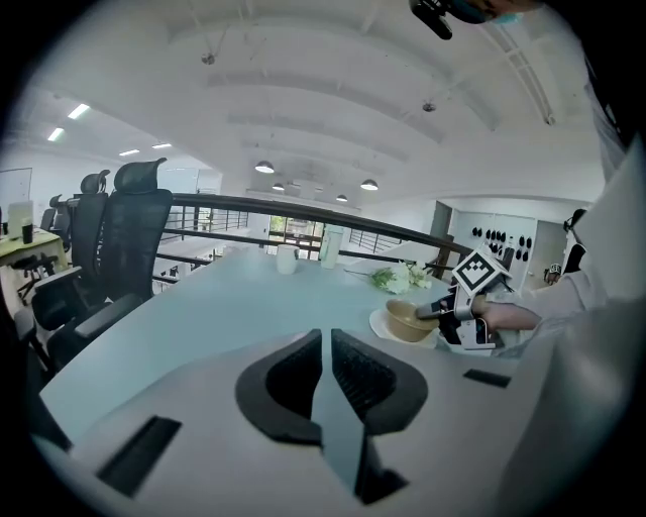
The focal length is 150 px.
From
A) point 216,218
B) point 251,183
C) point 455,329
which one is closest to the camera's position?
point 455,329

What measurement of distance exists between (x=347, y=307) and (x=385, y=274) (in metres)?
0.242

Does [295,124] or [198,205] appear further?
[295,124]

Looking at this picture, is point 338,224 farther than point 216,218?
No

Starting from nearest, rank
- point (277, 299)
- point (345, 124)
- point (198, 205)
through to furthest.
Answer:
1. point (277, 299)
2. point (198, 205)
3. point (345, 124)

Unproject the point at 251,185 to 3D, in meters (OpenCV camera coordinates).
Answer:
(-3.382, -3.353, 6.499)

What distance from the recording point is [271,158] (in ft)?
15.963

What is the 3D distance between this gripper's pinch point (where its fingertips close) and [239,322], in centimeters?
21.3

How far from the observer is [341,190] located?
662.1 cm

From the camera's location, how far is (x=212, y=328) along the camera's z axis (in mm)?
204

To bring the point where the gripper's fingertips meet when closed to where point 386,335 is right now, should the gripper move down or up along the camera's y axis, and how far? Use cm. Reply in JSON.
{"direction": "down", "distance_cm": 10.7}

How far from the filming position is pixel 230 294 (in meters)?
0.322

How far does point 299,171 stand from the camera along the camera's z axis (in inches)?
227.70

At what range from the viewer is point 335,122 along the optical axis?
305.8 cm

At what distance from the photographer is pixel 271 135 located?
3.713m

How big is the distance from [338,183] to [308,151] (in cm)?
229.0

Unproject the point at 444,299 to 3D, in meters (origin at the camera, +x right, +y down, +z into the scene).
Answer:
(0.225, 0.081, 0.233)

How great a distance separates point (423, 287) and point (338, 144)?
4.757 metres

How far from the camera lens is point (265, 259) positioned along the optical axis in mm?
638

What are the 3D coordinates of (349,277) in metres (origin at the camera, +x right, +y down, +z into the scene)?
(0.107, 0.086, 0.600)

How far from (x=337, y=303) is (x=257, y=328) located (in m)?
0.206

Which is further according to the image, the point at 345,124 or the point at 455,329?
the point at 345,124

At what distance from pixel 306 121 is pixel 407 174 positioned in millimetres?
3286

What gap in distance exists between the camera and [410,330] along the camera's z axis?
0.241 m

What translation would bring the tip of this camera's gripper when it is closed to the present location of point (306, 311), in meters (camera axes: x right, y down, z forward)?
(-0.044, 0.069, 0.211)

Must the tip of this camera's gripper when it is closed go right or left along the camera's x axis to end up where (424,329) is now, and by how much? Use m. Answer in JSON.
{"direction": "right", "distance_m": 0.178}

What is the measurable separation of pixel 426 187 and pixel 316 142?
3.378m
